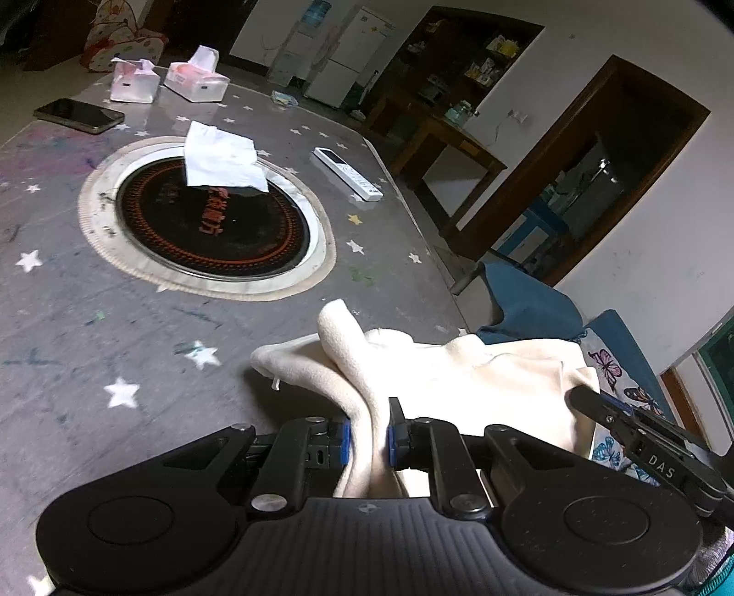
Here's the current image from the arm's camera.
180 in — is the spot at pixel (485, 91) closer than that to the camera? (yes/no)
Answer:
yes
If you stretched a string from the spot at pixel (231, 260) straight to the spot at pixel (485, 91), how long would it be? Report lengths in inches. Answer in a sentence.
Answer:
Measured in 3D, the distance from the spot at pixel (231, 260) to the spot at pixel (485, 91) is 121.1 in.
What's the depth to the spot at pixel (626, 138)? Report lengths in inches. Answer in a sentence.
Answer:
The depth of the spot at pixel (626, 138) is 85.1 in.
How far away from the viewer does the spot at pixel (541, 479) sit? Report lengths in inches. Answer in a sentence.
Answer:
The spot at pixel (541, 479) lies at roughly 2.5 in from the camera.
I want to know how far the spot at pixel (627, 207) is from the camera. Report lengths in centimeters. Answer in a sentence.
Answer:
The z-distance from the camera to the spot at pixel (627, 207) is 138.1 cm.
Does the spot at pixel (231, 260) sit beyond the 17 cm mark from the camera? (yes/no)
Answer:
yes
